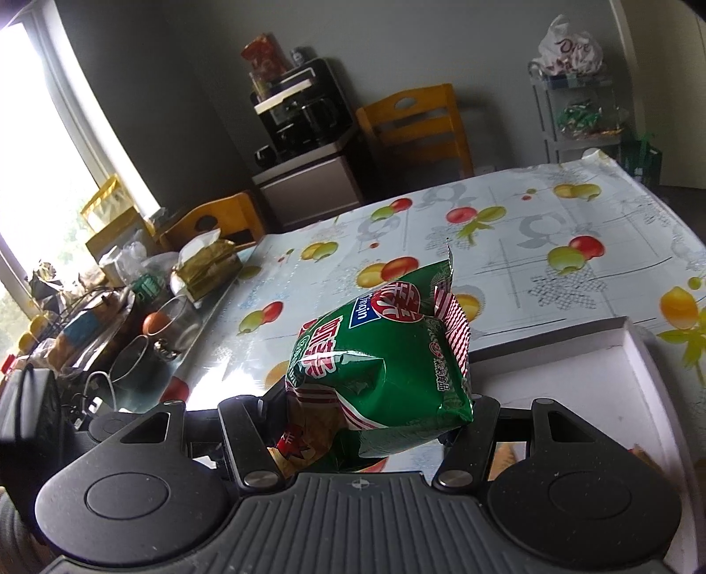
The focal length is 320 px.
(1) Find the distance between the tissue pack seen at (x=207, y=264) and the white box seen at (x=636, y=348).
A. 8 cm B. 36 cm C. 17 cm D. 77 cm
Solution: D
(2) State how much farther from the camera the tissue pack seen at (x=207, y=264) is than the white box seen at (x=636, y=348).
A. 156 cm B. 85 cm C. 46 cm D. 25 cm
Solution: C
(3) In this picture, how far from the camera is the coffee machine seen at (x=300, y=110)?
A. 41 cm B. 72 cm C. 124 cm D. 214 cm
Solution: C
(4) Let me know whether the spot at pixel (x=516, y=313) is farther from the camera than 77 cm.
A. Yes B. No
Solution: B
